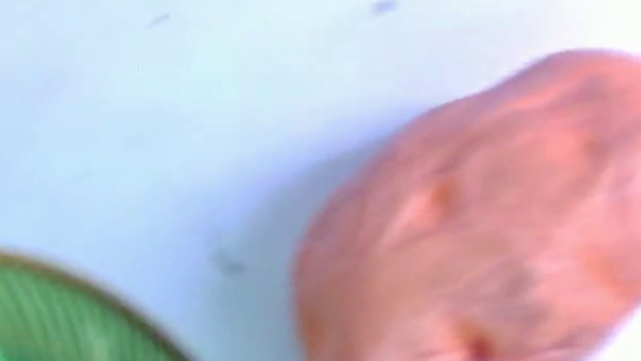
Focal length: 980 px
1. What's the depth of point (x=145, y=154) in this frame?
10.2 in
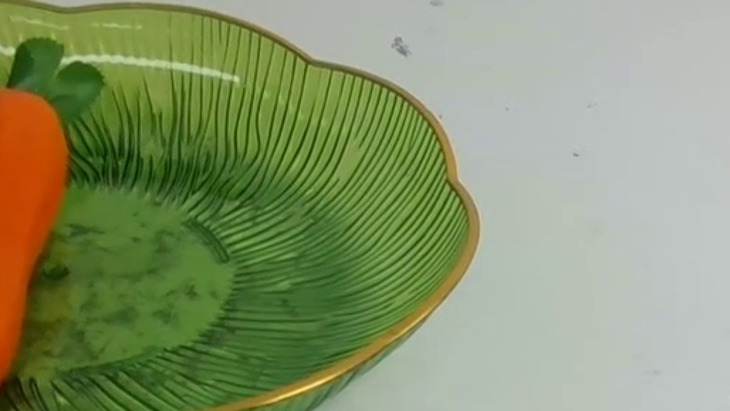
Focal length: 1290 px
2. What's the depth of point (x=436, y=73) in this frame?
22.6 in
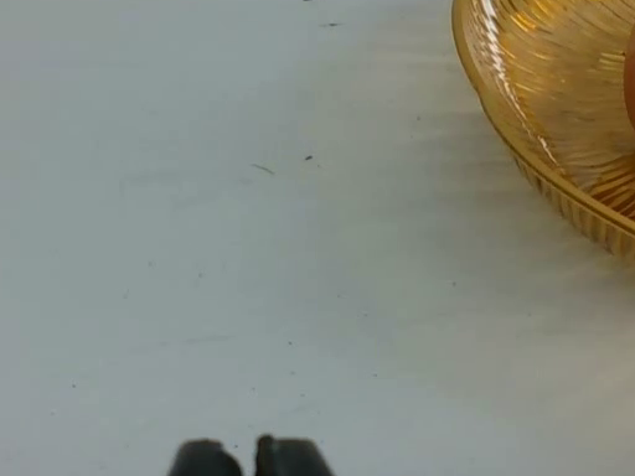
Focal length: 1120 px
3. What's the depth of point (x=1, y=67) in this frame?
15.1 in
